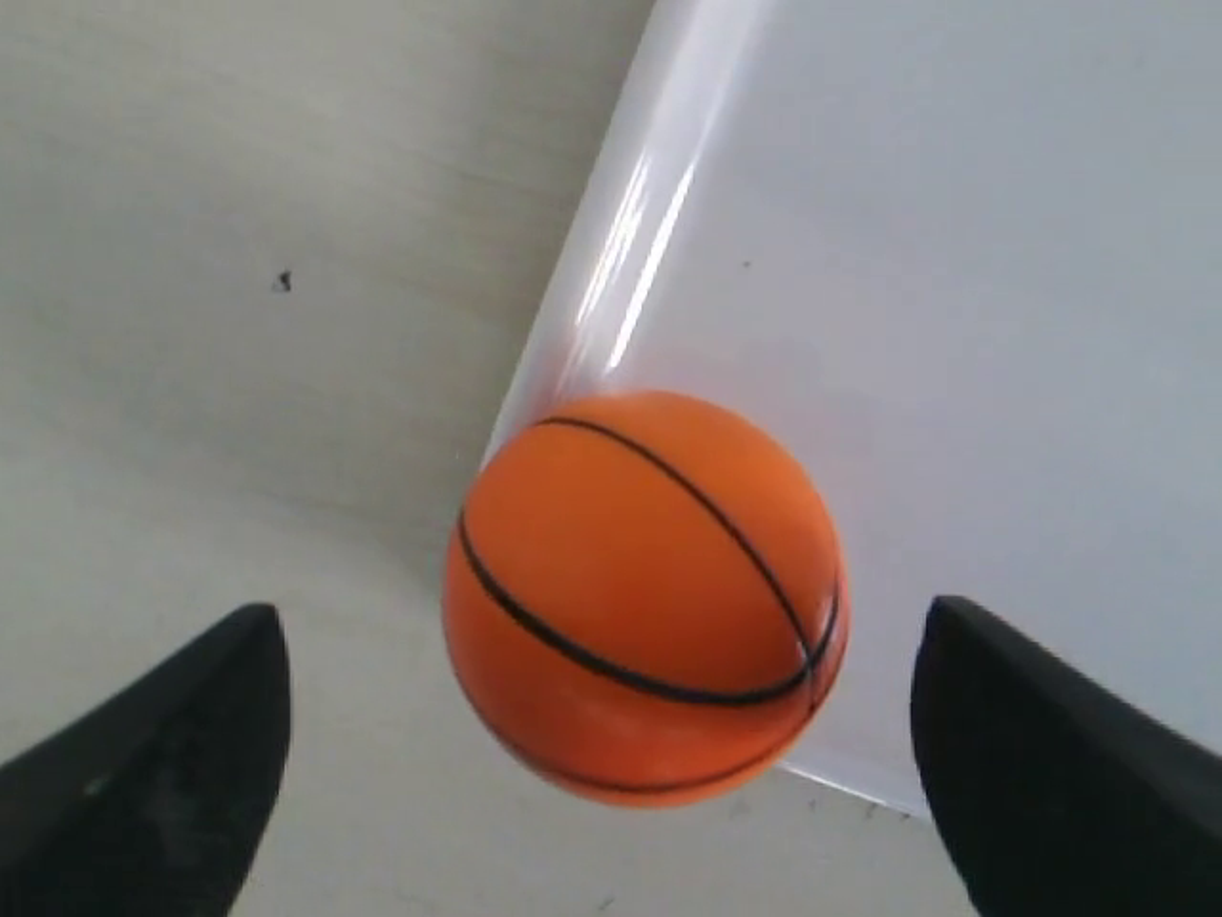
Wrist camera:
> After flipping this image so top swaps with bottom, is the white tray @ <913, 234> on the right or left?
right
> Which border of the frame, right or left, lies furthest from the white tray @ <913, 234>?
left
